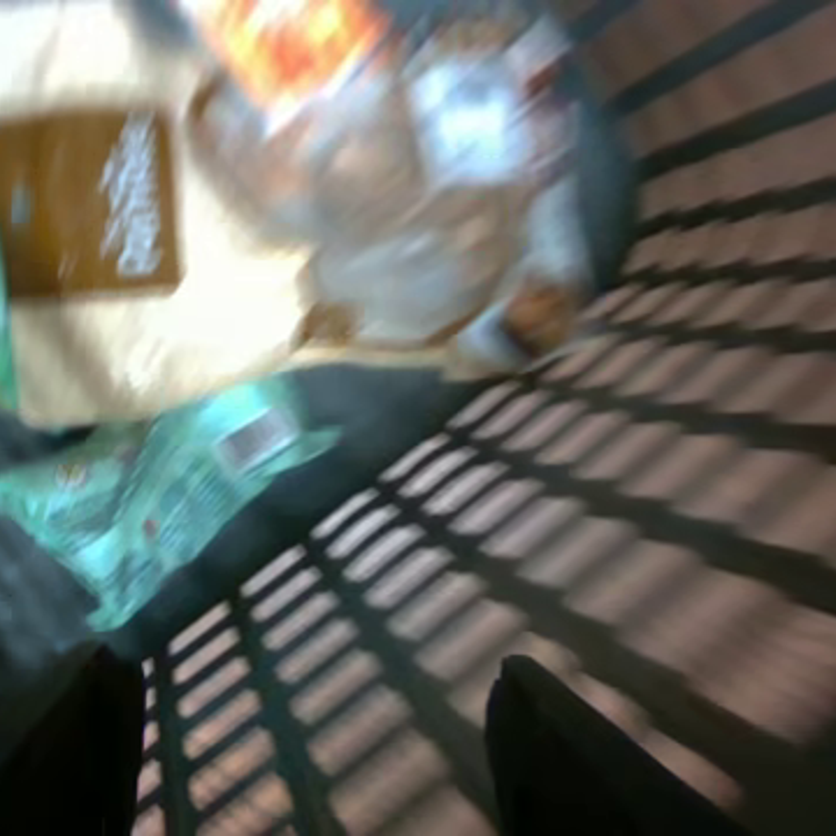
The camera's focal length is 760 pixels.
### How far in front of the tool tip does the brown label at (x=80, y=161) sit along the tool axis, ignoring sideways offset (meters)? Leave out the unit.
0.202

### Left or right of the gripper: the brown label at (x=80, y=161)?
left

